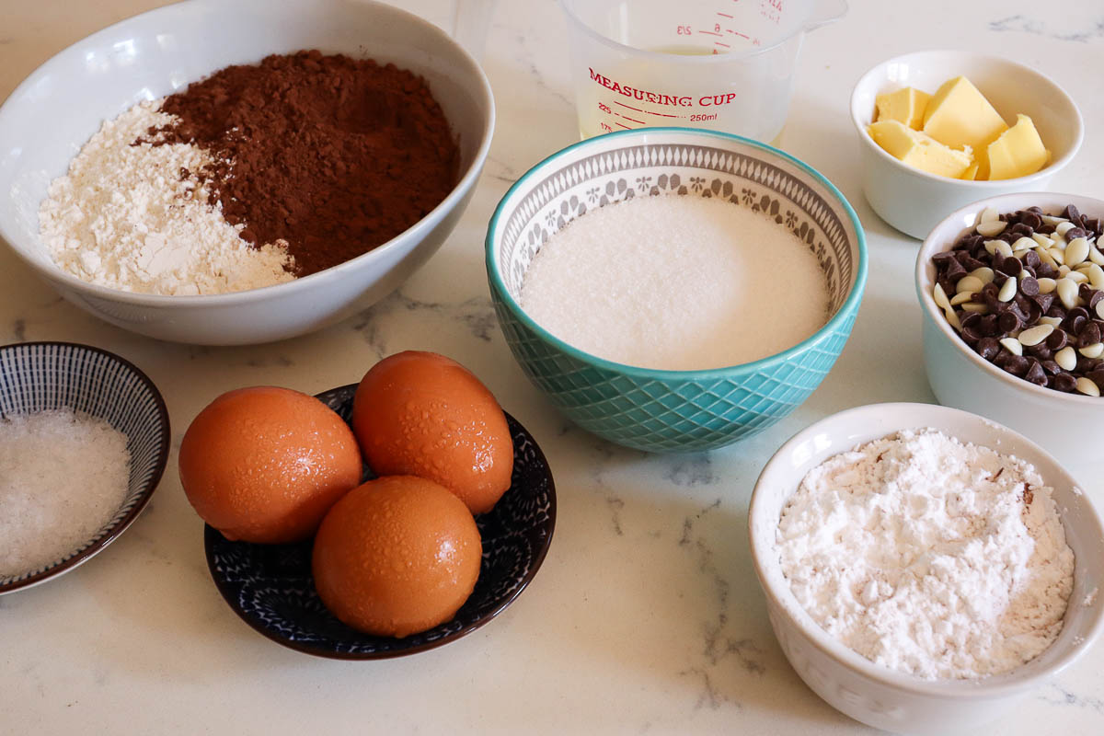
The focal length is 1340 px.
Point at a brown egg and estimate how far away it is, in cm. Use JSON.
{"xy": [267, 464], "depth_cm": 39.7}
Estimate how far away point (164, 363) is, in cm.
49.1
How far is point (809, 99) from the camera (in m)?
0.599
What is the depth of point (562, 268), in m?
0.461
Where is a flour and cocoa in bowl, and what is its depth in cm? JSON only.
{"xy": [252, 177], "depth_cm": 49.1}
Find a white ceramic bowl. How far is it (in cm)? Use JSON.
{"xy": [1008, 99], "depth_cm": 53.7}
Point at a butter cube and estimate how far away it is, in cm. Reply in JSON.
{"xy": [920, 149], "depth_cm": 50.4}
